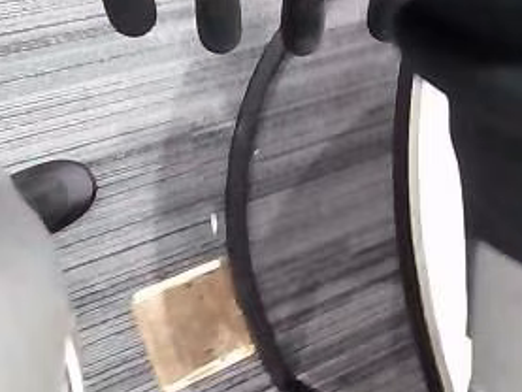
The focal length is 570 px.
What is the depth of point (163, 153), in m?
0.572
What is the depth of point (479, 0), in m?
0.062
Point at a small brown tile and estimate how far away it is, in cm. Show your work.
Location: (191, 323)
Endpoints: (174, 278), (212, 374)
Span in pixels = √((212 - 174)² + (374 - 278)²) = 103 px
Actual span ≈ 10.5 cm
Distance from the camera = focal length · actual span / span in pixels = 570 · 10.5 / 103 = 58.1 cm
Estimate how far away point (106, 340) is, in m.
0.540
